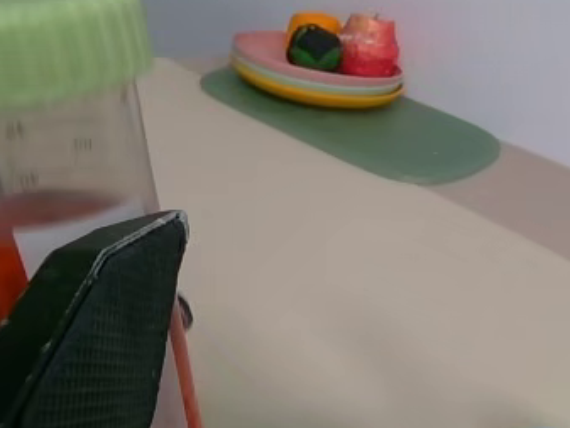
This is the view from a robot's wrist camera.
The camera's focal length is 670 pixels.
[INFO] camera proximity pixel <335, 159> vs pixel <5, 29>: Pixel <5, 29>.
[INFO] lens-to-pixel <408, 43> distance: 78.4 cm.
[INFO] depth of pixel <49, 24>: 9.7 cm.
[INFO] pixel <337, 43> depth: 72.4 cm.
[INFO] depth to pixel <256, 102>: 71.8 cm.
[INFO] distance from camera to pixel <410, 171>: 60.6 cm.
